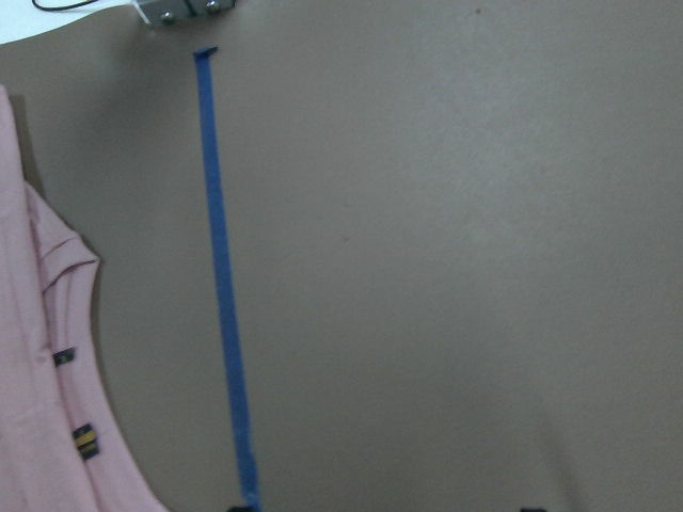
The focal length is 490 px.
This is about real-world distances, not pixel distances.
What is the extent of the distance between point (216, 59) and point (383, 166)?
0.475 ft

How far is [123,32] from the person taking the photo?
35.8cm

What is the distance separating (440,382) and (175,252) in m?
0.17

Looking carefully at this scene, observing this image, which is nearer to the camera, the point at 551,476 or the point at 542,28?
the point at 551,476

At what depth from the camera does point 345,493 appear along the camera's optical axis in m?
0.24

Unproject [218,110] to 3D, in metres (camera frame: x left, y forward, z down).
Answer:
(0.082, 0.324, -0.095)

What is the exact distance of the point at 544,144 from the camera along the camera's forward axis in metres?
0.28

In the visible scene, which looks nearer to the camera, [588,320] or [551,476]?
[551,476]

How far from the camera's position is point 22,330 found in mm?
293

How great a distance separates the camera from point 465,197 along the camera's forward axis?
0.917ft

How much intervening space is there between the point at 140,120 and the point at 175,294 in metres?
0.13

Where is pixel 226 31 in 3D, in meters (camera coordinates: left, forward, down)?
(0.081, 0.344, -0.156)

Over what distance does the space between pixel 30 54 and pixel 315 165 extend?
9.58 inches

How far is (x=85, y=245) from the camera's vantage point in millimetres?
305

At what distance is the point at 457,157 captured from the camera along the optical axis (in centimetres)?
28.8

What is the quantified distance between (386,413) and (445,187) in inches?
5.08

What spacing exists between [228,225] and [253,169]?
39 millimetres

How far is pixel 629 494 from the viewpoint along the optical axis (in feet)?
0.73

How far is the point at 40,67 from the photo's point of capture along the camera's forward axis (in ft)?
1.18

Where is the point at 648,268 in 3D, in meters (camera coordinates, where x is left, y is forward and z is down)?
(-0.157, 0.253, 0.007)

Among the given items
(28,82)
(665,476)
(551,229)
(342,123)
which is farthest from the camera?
(28,82)

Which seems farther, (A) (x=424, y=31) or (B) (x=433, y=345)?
(A) (x=424, y=31)

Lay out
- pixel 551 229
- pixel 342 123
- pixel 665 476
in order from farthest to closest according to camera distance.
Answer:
pixel 342 123, pixel 551 229, pixel 665 476
